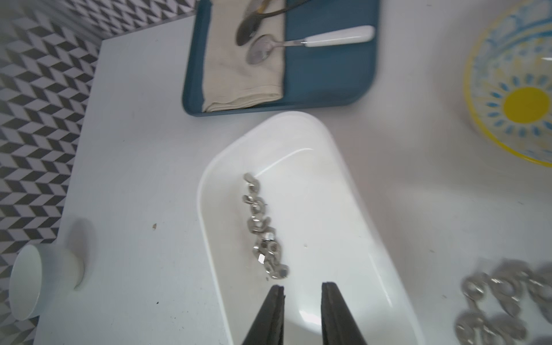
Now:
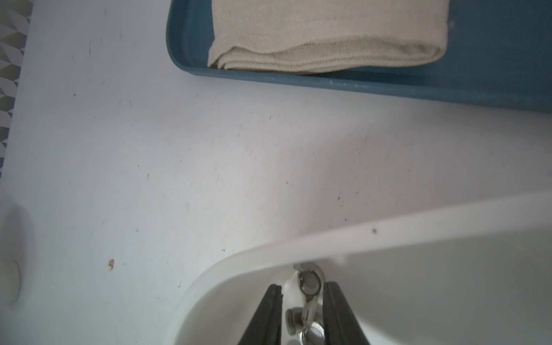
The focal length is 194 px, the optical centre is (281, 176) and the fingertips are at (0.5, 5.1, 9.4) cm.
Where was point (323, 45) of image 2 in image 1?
[245, 97]
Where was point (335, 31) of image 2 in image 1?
[248, 93]
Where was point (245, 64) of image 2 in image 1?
[219, 108]
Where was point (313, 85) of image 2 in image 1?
[246, 112]
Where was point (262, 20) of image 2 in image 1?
[223, 91]
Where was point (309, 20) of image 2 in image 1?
[239, 90]
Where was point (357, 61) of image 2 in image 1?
[258, 101]
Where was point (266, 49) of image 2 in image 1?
[226, 101]
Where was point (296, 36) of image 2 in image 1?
[236, 95]
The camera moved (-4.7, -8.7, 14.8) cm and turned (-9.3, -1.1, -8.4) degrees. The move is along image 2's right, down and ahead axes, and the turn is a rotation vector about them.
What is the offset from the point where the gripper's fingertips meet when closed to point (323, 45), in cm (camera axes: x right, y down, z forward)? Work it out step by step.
Match in image 1: (245, 97)
Lens distortion: small
Without the rotation = (245, 97) rotated by (9.3, 1.1, 8.4) degrees = (261, 53)
Parallax in x = 261 − 323 = -62 px
Pixels from centre = 261 − 281 = -20 px
Depth = (focal length × move right − pixels from centre × move ahead) ÷ parallax = (194 × (-4.7) − (-20) × 14.8) ÷ (-62) = (-911.8 − (-296)) ÷ (-62) = -615.8 ÷ (-62) = 9.9 cm
Right of the camera ≈ 2.2 cm
Down from the camera ≈ -6.3 cm
Offset = (right, down, depth) − fingertips = (2.2, -6.3, 9.9) − (0.5, 5.1, 9.4) = (1.7, -11.4, 0.5) cm
Between the fingers? no
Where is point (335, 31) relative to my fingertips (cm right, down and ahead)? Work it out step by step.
Match in image 1: (248, 93)
Lens distortion: small
Without the rotation = (248, 93) rotated by (9.3, 1.1, 8.4) degrees = (265, 49)
Parallax in x = 265 − 335 = -70 px
Pixels from centre = 265 − 281 = -16 px
Depth = (focal length × move right − pixels from centre × move ahead) ÷ parallax = (194 × (-4.7) − (-16) × 14.8) ÷ (-70) = (-911.8 − (-236.8)) ÷ (-70) = -675 ÷ (-70) = 9.6 cm
Right of the camera ≈ 2.7 cm
Down from the camera ≈ -6.8 cm
Offset = (right, down, depth) − fingertips = (2.7, -6.8, 9.6) − (0.5, 5.1, 9.4) = (2.2, -11.9, 0.2) cm
Between the fingers? no
